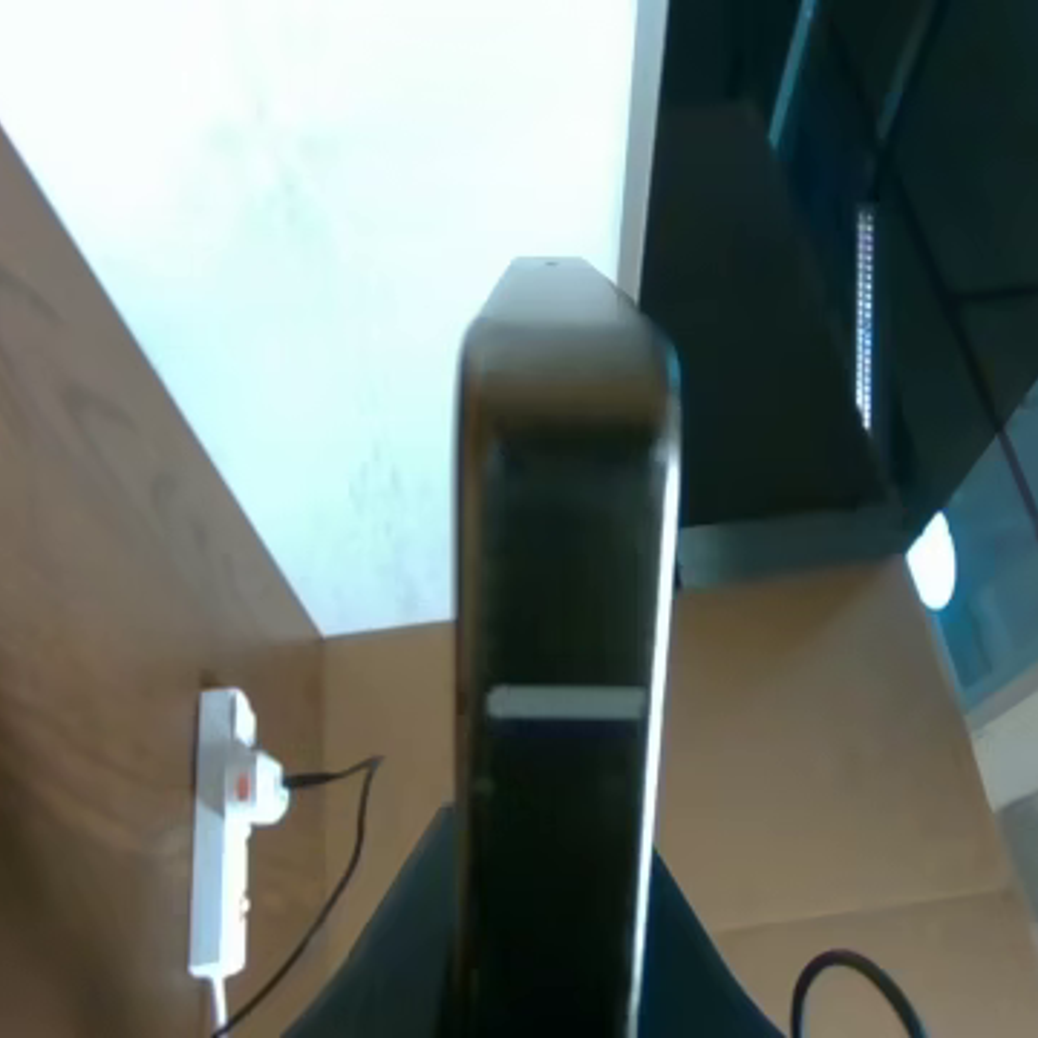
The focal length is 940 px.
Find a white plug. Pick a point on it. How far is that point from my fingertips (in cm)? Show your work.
Where the fingertips would meet: at (531, 851), depth ≈ 9.5 cm
White plug: at (240, 797), depth ≈ 68.1 cm
Ahead = object depth − fingertip depth = 68.1 − 9.5 = 58.6 cm
Right of the fingertips ≈ -21.8 cm
Down from the fingertips ≈ 16.8 cm
Distance = √(ahead² + right² + down²) = √(58.6² + (-21.8)² + 16.8²) = 64.7 cm
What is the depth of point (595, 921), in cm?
6.2
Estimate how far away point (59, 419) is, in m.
0.544
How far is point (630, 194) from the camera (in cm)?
62.1
